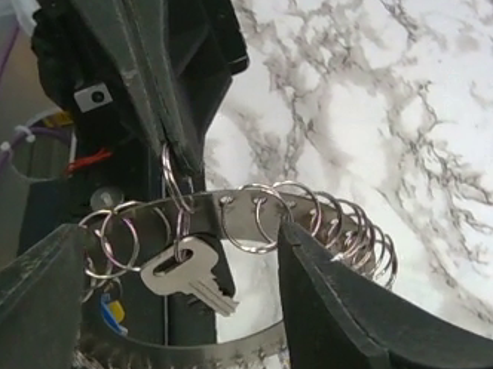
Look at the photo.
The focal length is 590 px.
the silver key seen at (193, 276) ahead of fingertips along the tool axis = 0.8 cm
